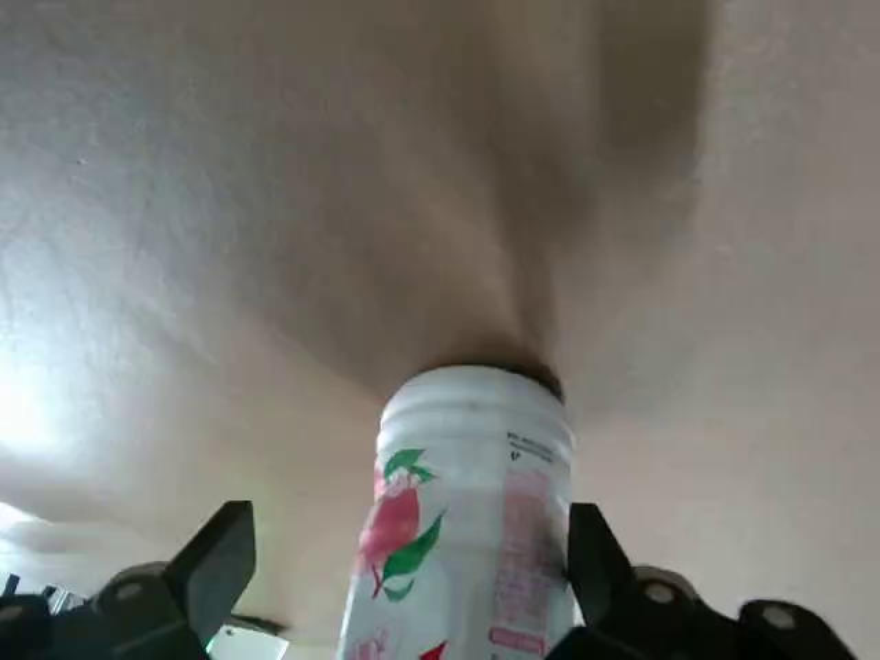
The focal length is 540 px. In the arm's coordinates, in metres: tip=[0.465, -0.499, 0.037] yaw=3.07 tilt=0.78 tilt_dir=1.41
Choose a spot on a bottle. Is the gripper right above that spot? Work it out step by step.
Bottle: pixel (468, 509)
Going straight down, the gripper lands at: (430, 383)
Offset right in the picture ≈ 0.015 m
Offset up in the picture ≈ 0.023 m, after correcting for the viewing angle (in raw pixels, the point is below the landing spot)
Picture right, in the arm's axes = (cos(yaw), sin(yaw)) = (cos(3.07), sin(3.07)) = (-0.997, 0.072)
Picture up, in the arm's axes = (-sin(yaw), cos(yaw)) = (-0.072, -0.997)
Move = offset right × picture right + offset up × picture up = 0.015 × (-0.997, 0.072) + 0.023 × (-0.072, -0.997) = (-0.017, -0.022) m
Target = tip + move = (0.465, -0.499) + (-0.017, -0.022) = (0.448, -0.521) m
Distance to move = √((-0.017)² + (-0.022)²) = 0.028 m
Lined up (within 0.02 m)? 0.028 ≥ 0.02, so no
